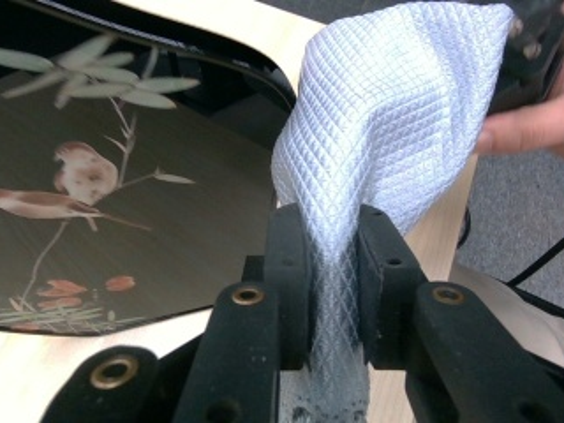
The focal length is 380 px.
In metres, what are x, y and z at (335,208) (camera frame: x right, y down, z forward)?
(0.012, -0.001, 0.087)

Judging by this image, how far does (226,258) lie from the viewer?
0.22m

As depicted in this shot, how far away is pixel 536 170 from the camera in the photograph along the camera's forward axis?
3.475 ft

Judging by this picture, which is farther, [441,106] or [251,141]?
[251,141]

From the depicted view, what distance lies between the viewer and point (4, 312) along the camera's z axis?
209mm

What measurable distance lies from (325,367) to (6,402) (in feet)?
0.93

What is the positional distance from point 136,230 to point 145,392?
131 millimetres

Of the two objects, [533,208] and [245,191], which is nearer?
[245,191]

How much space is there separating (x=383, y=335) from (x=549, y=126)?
0.16 meters

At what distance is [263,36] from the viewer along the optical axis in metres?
0.39

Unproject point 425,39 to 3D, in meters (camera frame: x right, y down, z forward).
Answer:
(0.035, -0.042, 0.092)

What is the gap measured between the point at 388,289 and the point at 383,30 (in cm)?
6.2

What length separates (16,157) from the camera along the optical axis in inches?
4.85

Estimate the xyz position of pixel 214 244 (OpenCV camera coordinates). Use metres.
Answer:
(-0.035, 0.017, 0.201)

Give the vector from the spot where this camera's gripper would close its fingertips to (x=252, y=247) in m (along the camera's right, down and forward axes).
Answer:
(-0.027, 0.012, 0.099)

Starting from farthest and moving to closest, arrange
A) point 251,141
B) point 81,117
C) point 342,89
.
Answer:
1. point 251,141
2. point 81,117
3. point 342,89

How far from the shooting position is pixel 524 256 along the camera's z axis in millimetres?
967

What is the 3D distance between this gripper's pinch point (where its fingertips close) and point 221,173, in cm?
5.8

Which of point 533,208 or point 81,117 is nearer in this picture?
point 81,117

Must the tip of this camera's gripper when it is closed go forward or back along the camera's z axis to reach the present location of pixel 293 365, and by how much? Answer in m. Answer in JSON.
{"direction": "back", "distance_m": 0.040}

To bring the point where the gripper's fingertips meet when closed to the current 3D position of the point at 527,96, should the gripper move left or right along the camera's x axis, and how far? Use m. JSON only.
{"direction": "right", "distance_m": 0.107}

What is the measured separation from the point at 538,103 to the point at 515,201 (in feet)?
3.20

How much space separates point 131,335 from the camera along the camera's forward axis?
280 mm

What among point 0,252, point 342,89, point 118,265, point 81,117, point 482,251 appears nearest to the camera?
point 342,89

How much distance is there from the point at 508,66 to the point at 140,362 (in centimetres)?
18.5

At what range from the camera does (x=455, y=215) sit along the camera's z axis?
0.32 metres

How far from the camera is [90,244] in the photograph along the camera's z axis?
173 mm
